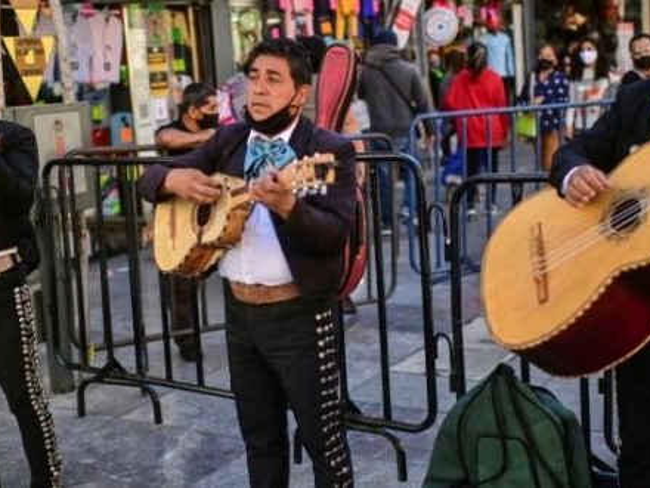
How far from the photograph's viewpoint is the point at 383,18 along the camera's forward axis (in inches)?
551

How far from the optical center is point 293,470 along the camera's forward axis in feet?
15.5

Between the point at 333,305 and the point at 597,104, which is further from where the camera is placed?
the point at 597,104

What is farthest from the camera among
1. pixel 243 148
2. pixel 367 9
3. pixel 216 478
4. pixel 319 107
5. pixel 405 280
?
pixel 367 9

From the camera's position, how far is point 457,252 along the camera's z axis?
412cm

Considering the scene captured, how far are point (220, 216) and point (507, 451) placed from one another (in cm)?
117

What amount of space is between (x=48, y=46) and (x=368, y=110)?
4.66 metres

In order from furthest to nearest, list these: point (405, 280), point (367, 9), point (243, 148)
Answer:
point (367, 9)
point (405, 280)
point (243, 148)

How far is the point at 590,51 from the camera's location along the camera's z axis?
43.3ft

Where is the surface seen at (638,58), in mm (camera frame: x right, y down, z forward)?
(2245, -1326, 8109)

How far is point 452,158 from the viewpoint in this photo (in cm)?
1130

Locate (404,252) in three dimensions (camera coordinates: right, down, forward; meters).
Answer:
(0.66, 0.07, 9.49)

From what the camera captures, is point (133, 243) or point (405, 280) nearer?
point (133, 243)

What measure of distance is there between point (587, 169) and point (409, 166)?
4.64 feet

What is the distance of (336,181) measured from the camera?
133 inches

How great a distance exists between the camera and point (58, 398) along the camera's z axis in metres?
5.92

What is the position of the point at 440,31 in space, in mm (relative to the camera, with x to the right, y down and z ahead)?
(1508, -2756, 14742)

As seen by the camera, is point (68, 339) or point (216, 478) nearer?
point (216, 478)

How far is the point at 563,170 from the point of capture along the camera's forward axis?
3.18 metres

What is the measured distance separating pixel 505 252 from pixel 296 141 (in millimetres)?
713

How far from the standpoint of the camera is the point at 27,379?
416 centimetres

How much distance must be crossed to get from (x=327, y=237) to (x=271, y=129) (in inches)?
15.9

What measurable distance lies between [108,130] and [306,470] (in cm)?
614
